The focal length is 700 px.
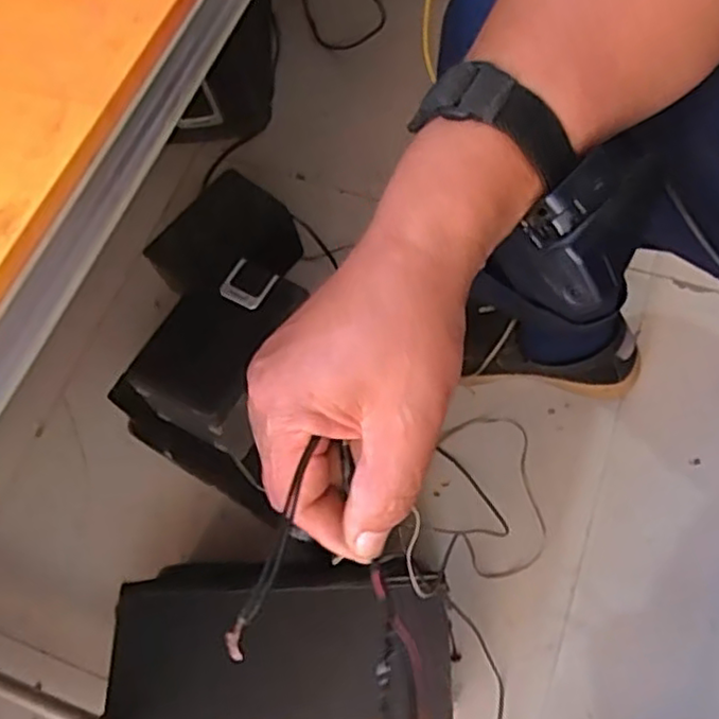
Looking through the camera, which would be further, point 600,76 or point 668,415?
point 668,415

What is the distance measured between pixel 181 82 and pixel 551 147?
0.17 metres

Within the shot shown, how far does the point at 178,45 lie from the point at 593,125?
184 millimetres

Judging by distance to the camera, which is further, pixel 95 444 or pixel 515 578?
pixel 95 444

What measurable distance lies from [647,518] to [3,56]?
67.4 centimetres

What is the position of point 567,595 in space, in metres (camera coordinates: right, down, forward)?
(0.206, 0.230, 0.689)

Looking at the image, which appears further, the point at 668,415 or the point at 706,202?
the point at 668,415

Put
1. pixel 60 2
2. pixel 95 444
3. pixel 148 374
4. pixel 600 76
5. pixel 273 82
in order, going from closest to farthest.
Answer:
pixel 600 76 → pixel 60 2 → pixel 148 374 → pixel 95 444 → pixel 273 82

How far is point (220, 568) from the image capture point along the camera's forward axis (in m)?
0.62

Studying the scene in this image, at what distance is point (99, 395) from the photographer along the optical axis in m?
0.80

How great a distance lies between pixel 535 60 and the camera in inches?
10.56

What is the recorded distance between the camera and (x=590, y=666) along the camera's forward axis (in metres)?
0.66

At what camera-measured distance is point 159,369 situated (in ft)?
2.04

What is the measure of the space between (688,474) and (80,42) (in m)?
0.68

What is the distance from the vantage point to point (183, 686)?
0.58 meters

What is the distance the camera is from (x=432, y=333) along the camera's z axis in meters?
0.26

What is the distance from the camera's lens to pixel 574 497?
724mm

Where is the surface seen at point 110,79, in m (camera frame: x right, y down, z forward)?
(-0.100, -0.114, 0.286)

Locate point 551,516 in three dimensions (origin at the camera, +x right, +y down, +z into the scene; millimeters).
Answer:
(198, 160, 718)

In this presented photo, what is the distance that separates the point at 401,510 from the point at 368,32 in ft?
2.73

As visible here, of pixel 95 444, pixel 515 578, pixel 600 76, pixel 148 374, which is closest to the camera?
pixel 600 76

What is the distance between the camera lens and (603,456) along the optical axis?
29.05 inches

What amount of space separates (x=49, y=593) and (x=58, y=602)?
0.01m
